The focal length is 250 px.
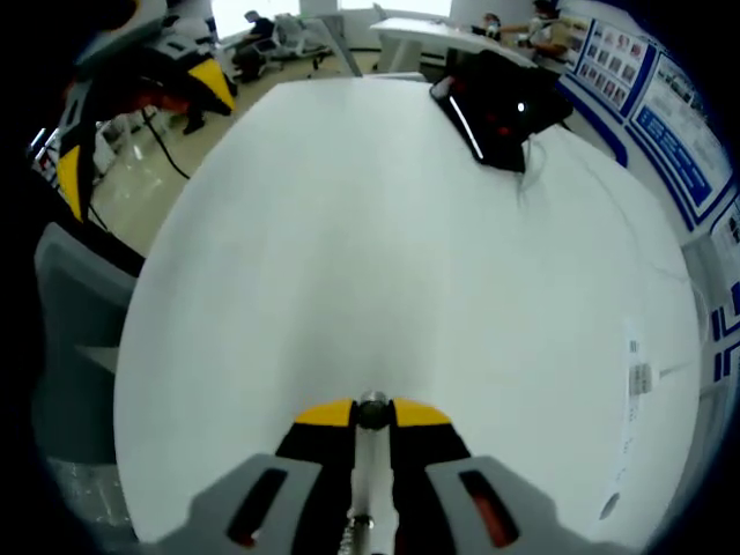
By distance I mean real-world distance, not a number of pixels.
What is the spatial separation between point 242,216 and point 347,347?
16.3 cm

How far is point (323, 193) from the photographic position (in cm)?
21.7

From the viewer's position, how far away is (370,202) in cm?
21.3

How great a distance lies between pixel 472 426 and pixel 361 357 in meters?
0.095

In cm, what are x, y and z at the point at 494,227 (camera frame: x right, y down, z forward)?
(11.4, -5.6, 20.6)

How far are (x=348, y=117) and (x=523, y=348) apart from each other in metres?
0.344

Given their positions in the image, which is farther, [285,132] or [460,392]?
[285,132]

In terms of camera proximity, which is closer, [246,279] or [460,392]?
[460,392]

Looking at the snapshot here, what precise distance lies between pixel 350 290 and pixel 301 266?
0.046 m

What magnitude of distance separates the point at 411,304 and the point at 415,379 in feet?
0.178

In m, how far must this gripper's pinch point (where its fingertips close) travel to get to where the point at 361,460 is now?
0.057

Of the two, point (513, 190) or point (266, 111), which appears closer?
point (513, 190)

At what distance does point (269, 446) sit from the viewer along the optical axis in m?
0.133

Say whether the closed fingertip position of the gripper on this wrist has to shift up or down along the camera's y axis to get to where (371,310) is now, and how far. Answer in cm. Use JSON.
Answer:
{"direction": "up", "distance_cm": 4.5}

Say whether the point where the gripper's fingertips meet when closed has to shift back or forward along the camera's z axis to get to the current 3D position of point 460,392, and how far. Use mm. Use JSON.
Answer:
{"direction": "forward", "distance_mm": 26}

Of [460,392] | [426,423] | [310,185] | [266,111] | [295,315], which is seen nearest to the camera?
[426,423]

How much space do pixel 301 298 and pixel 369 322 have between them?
0.054m

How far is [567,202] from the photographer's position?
230 millimetres

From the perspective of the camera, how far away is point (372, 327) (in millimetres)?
169

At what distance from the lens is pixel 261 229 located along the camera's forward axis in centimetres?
20.1

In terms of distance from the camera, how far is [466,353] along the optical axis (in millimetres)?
162

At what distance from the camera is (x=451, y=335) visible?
0.548 feet

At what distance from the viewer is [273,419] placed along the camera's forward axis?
14.1cm

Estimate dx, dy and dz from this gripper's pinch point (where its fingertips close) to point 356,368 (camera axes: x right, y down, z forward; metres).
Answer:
(-0.016, -0.007, 0.032)

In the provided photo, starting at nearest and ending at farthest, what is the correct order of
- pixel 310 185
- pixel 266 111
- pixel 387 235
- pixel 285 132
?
pixel 387 235 < pixel 310 185 < pixel 285 132 < pixel 266 111

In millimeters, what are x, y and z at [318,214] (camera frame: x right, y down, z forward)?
(-49, -65, 207)

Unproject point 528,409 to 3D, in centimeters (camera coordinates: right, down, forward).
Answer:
(12.1, 9.6, 14.3)
